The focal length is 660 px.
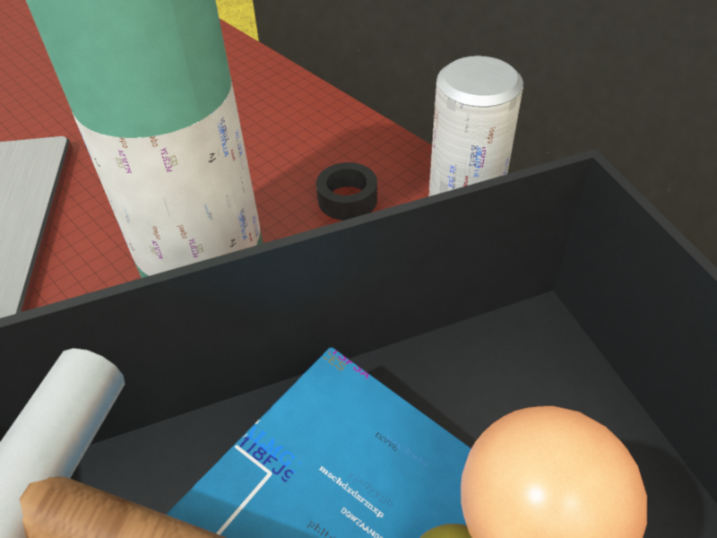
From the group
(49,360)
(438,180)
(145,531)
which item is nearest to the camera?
(145,531)

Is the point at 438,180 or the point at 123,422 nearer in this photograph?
the point at 123,422

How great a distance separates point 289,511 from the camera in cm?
28.4

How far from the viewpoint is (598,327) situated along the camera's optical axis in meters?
0.418

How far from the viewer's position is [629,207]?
354 mm

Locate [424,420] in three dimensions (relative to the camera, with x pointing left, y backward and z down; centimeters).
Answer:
(-3.6, -35.4, 8.1)

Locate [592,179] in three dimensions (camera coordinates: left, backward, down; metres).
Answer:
(-0.135, -0.378, -0.051)

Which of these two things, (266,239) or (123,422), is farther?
(266,239)

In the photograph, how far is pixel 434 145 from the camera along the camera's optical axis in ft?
1.444

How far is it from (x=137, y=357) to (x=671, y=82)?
1.992 ft

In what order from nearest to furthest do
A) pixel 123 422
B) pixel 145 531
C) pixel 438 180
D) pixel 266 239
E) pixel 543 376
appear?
pixel 145 531
pixel 123 422
pixel 543 376
pixel 438 180
pixel 266 239

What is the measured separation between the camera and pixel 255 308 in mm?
358

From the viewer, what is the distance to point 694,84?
67.0 cm

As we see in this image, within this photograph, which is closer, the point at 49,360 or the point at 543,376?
the point at 49,360

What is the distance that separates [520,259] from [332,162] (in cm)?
21.1

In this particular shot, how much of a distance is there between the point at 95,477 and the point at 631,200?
33.6 centimetres

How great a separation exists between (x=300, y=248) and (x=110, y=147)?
0.375ft

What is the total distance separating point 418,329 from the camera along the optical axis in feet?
1.415

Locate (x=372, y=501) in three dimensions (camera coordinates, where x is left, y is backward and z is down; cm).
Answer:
(-0.6, -30.4, 10.7)

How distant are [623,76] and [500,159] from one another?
15.14 inches

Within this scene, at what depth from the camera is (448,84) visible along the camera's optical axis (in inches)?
15.76

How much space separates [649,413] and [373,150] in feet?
1.012

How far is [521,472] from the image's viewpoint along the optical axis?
0.224m
